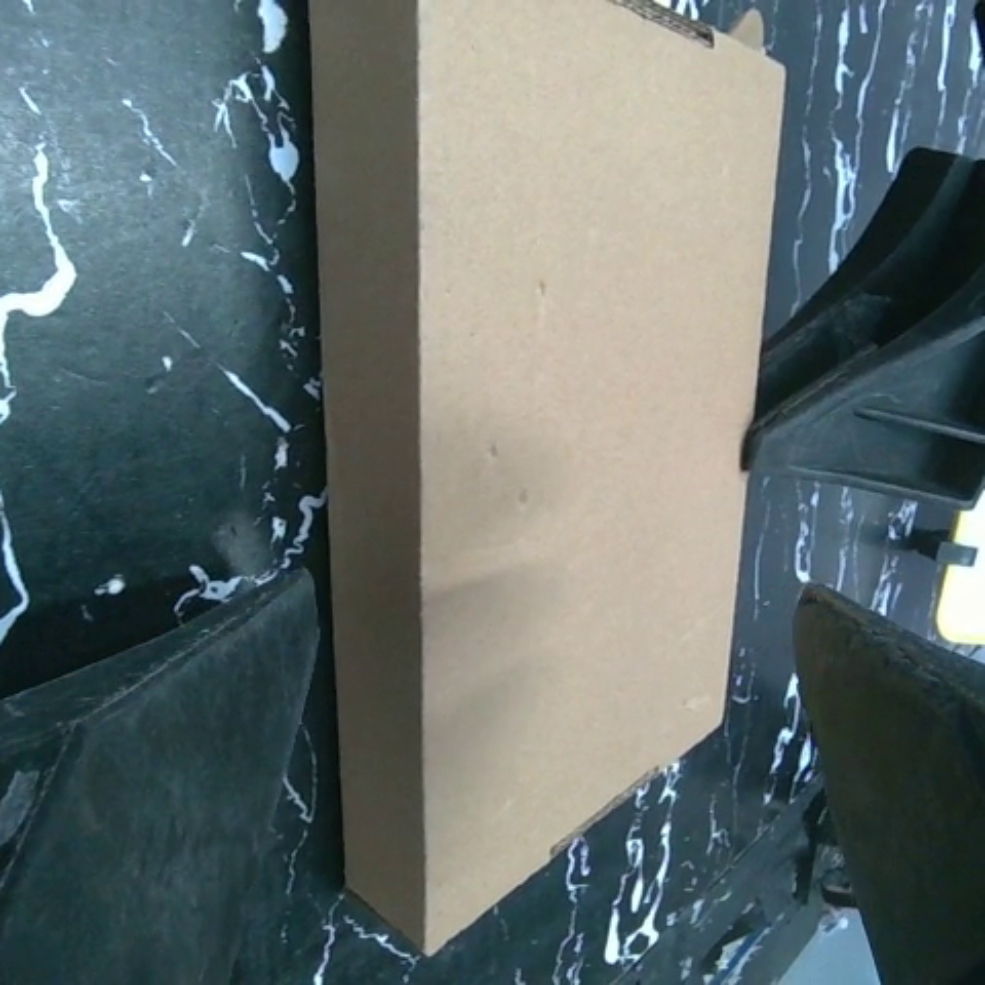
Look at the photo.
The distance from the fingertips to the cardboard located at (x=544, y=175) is 8.0 centimetres.
